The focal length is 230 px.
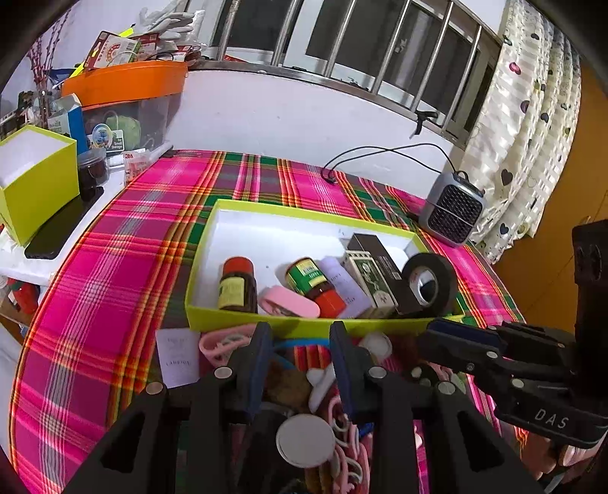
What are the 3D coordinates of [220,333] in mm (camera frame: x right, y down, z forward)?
(-57, 47, 154)

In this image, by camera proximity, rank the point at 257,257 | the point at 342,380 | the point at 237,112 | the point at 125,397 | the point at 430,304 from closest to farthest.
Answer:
the point at 342,380, the point at 125,397, the point at 430,304, the point at 257,257, the point at 237,112

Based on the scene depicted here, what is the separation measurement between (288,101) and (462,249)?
21.60 inches

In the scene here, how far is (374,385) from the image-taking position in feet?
0.23

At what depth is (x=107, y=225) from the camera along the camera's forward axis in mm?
216

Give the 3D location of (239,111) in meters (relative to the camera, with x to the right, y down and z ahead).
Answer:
(-0.158, -0.395, 0.483)

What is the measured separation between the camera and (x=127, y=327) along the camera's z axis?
0.15 m

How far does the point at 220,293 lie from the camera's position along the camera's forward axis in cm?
16.6

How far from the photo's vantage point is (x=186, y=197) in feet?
0.98

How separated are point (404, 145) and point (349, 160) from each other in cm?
18.8

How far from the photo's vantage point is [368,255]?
0.24 metres

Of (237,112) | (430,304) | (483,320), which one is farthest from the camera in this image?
(237,112)

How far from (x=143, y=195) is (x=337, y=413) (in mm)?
361

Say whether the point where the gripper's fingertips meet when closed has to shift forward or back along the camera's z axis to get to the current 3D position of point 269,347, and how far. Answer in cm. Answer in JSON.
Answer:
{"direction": "back", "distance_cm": 2.2}

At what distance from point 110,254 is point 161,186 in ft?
0.54

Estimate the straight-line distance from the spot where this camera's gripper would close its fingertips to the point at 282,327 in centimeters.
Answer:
4.0

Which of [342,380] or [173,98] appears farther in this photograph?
[173,98]

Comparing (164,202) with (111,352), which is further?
(164,202)

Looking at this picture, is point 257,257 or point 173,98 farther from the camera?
point 173,98

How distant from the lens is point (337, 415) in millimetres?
136

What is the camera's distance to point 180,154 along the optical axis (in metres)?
0.41

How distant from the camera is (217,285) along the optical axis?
0.20 m

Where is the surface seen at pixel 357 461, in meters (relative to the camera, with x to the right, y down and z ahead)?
(0.038, 0.131, 0.113)

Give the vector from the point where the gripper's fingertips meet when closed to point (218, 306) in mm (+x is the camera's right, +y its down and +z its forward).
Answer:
(-59, -6, 28)

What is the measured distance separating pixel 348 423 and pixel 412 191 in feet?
2.53

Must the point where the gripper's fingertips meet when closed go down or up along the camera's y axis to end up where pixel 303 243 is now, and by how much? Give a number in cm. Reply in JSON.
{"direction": "up", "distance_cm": 6.2}
